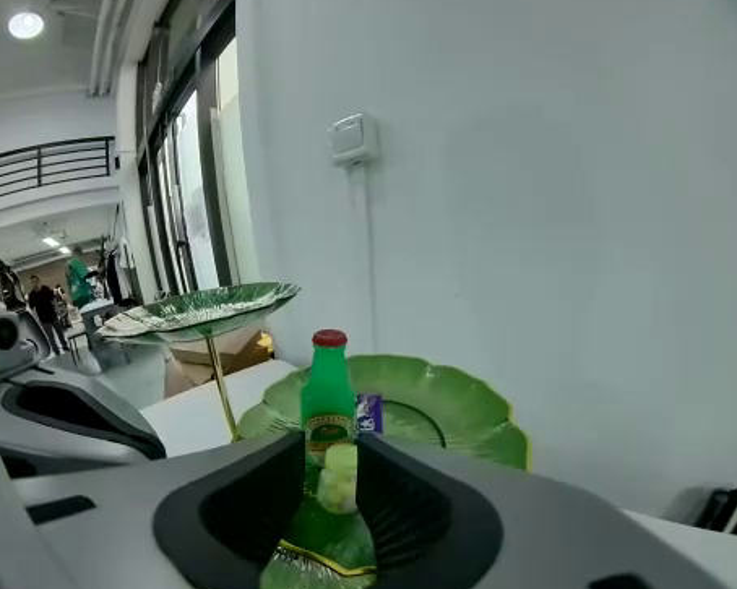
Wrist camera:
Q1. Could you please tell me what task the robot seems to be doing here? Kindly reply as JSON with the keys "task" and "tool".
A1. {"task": "picking up or placing a small item at a leaf-shaped tiered dish", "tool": "two-fingered gripper"}

Q2. Which is the closer of the two, the green bottle at (328, 396) or the point at (177, 200)?
A2. green bottle at (328, 396)

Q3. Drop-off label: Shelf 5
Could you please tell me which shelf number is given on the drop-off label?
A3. Shelf 5

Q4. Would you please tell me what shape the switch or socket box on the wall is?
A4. Roughly square, like a box

Q5. Quick check: how far is the green bottle at (328, 396) from the point at (291, 231)? Answer in inches. Digits only.
A5. 20.9

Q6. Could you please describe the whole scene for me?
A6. A gripper with two dark fingers is reaching towards green, leaf-like dishes that hold a few small items, including a bottle with a red cap. Behind them is a plain pale wall with a small white box mounted on it. To the left there are tall windows, a railed upper level and a person standing in the background.

Q7. In this image, which is closer: the point at (405, 434) or the point at (182, 284)?
A7. point at (405, 434)

